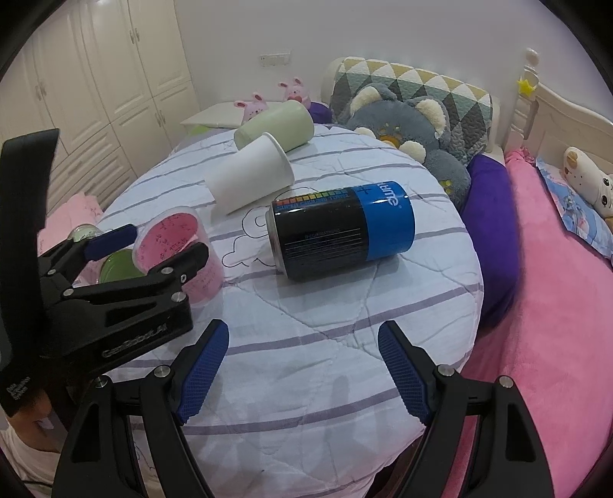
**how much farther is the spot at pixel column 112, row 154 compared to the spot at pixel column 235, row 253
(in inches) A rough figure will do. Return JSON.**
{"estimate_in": 38}

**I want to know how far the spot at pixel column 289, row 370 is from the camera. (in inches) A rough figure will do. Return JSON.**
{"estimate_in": 6}

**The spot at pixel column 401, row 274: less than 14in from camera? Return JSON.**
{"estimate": true}

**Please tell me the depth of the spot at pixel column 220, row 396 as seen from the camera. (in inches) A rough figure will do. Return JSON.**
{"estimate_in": 6}

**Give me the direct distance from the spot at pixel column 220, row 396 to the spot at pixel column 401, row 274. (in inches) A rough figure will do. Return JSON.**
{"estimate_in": 7}

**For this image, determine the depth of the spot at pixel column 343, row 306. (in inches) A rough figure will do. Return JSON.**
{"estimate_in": 7}

